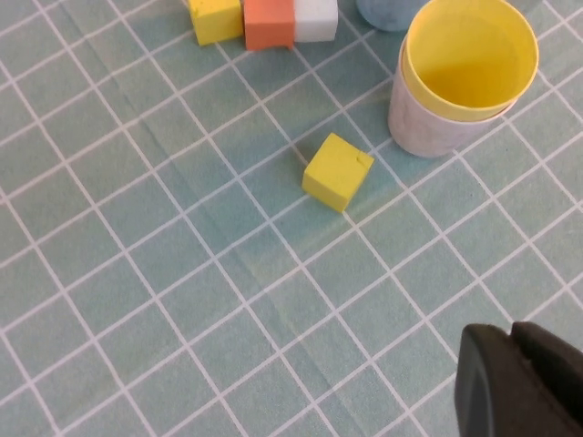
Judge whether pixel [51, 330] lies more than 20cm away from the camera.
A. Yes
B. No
A
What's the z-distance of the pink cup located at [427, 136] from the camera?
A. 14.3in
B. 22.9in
A
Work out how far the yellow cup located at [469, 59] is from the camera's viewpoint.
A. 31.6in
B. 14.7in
B
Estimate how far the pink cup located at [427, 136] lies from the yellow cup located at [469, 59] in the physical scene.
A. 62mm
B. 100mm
A
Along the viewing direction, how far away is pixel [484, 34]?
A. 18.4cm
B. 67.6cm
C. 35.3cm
C
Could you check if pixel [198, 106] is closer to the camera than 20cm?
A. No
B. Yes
A
